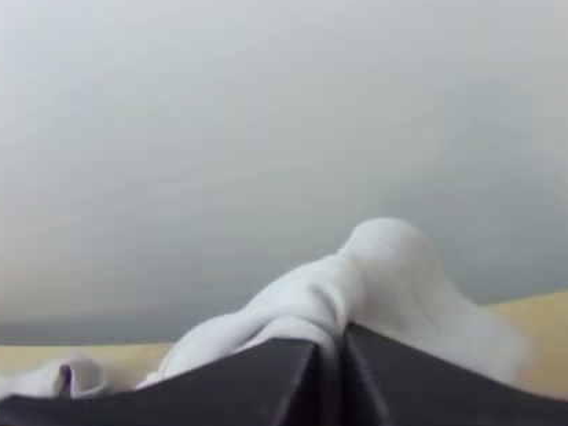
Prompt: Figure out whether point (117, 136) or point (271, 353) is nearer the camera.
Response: point (271, 353)

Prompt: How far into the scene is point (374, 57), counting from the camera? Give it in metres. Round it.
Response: 0.38 m

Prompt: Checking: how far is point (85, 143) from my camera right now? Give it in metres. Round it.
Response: 0.49 m

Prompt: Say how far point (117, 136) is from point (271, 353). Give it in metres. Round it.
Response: 0.45 m

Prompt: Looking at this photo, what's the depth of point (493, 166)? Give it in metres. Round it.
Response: 0.41 m

